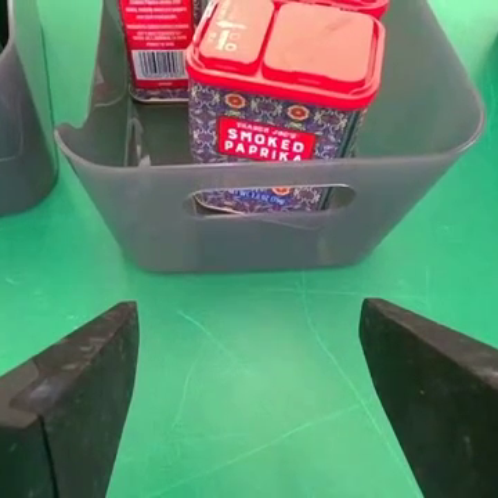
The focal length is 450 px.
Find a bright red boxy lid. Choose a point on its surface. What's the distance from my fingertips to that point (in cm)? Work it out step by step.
Where the fingertips would meet: at (247, 326), depth ≈ 10.9 cm
Bright red boxy lid: at (292, 50), depth ≈ 15.7 cm
Ahead = object depth - fingertip depth = 15.7 - 10.9 = 4.8 cm
Right of the fingertips ≈ 2.1 cm
Down from the fingertips ≈ -8.8 cm
Straight-line distance = √(ahead² + right² + down²) = √(4.8² + 2.1² + (-8.8)²) = 10.2 cm
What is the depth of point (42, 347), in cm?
20.4
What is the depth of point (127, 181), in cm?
14.5
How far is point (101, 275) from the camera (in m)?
0.223
